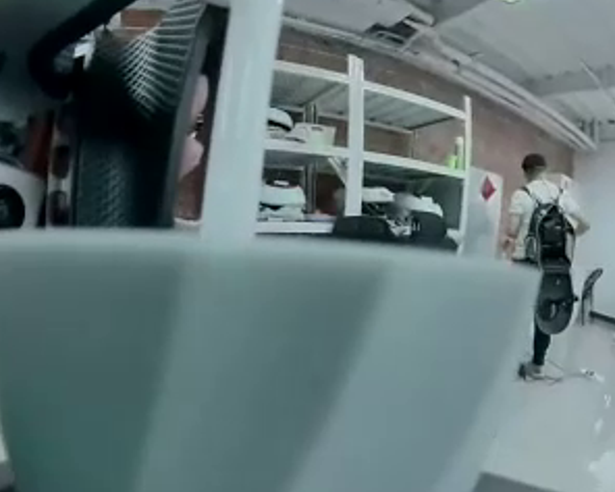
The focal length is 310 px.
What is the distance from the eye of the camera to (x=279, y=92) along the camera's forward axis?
1.940 m

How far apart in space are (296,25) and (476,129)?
2.163 metres

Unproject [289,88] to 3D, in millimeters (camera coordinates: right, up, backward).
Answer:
(-82, 964, -1865)

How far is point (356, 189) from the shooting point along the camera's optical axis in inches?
71.80

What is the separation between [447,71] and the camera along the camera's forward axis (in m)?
2.772

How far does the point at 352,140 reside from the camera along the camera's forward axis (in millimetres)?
1790

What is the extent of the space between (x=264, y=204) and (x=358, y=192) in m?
0.538

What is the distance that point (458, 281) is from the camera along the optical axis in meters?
0.073

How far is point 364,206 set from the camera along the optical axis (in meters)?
1.922

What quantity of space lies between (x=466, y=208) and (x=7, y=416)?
2548 mm

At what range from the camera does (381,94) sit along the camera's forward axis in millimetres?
1902

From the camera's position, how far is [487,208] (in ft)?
7.987

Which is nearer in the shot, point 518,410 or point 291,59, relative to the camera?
point 518,410

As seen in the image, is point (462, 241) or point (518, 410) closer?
point (518, 410)

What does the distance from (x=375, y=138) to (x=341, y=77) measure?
95.3 centimetres

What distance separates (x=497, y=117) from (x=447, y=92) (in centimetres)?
89.0

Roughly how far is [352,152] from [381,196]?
1.132 ft

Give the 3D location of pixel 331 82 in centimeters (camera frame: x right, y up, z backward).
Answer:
(15.6, 93.4, -175.5)

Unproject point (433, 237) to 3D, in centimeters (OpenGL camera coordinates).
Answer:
(73.1, 5.9, -183.3)

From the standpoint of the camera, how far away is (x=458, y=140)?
7.239 feet
